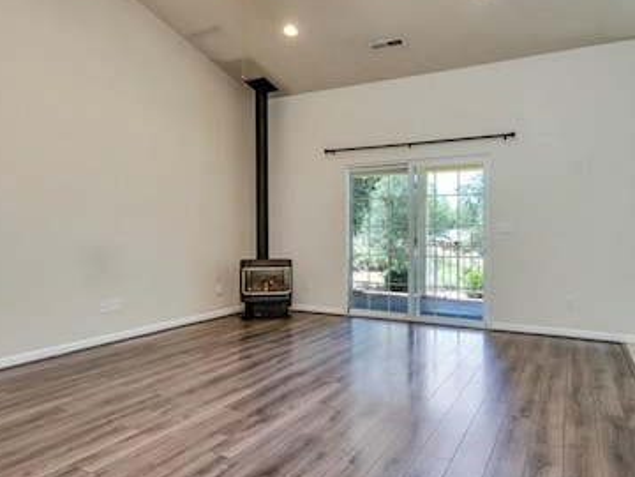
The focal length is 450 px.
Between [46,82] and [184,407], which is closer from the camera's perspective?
[184,407]

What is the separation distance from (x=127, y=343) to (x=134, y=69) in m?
2.97

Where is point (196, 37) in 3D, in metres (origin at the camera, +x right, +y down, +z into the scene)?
(-1.51, -2.52, 5.53)

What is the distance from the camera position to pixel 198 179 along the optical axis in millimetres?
5830

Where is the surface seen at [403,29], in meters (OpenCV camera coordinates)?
(0.94, -2.32, 4.84)

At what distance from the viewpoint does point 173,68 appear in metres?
5.44

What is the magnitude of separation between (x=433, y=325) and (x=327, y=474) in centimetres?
356

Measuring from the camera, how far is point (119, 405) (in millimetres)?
3129

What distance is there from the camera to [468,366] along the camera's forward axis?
3941 mm

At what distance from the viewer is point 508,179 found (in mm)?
5158

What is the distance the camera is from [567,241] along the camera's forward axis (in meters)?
4.90

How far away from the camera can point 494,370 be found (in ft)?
12.6

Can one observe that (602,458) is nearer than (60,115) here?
Yes

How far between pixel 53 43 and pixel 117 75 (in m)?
0.69

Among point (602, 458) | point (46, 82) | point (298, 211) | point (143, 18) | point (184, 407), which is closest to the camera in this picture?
point (602, 458)

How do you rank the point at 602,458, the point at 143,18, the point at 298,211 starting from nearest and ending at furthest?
1. the point at 602,458
2. the point at 143,18
3. the point at 298,211

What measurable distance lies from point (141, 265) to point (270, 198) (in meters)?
2.26

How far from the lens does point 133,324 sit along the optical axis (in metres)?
5.06

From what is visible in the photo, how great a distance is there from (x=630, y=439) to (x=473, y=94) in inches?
156

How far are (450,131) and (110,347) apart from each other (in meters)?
4.50

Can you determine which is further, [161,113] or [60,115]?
[161,113]

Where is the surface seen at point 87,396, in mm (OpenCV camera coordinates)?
(-1621, 1098, 3295)

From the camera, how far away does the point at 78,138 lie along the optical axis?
4459 mm
